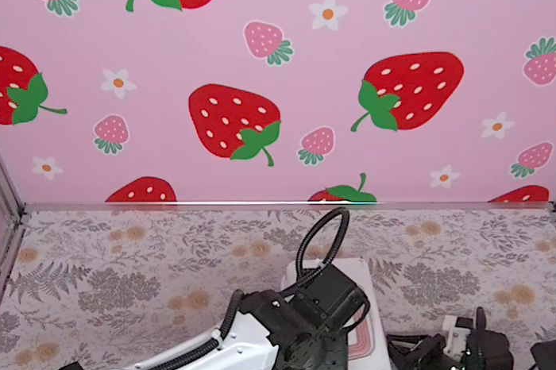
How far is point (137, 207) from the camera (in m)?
1.265
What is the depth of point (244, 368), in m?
0.570
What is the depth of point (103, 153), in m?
1.169
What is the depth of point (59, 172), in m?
1.209
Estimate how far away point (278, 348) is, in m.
0.583
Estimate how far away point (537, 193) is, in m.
1.262
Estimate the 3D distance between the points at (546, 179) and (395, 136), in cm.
35.8
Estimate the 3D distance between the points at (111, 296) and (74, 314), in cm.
7.4
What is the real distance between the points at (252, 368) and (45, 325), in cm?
61.2
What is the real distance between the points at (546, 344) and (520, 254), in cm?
61.2
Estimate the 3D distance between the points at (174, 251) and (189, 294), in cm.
11.5
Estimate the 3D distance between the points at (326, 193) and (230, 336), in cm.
73.3
